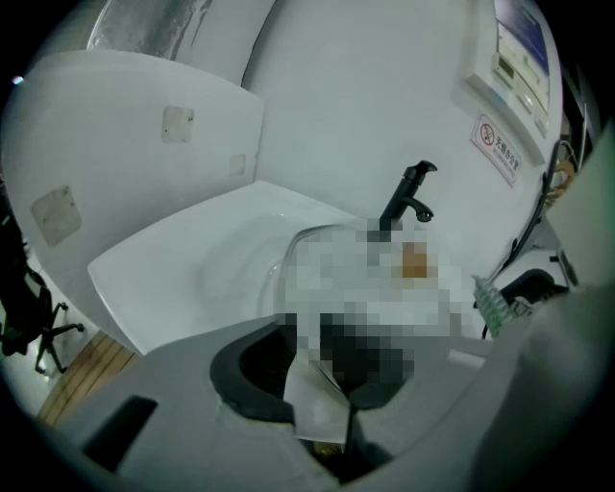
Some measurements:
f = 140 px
What's the camera's distance to the black faucet at pixel 408,197? -> around 24.8 cm
Seen from the camera, which is farther off, pixel 329,227 or pixel 289,164? -> pixel 289,164
At what distance from the camera does pixel 246,259 appear? -> around 17.6 cm
Can you see whether pixel 315,149 or pixel 181,298 is farther from the camera? -> pixel 315,149
I'd like to know the distance between pixel 315,149 and pixel 289,164. -> around 8.5 cm
Give me the depth of pixel 348,195. -> around 38.9 cm
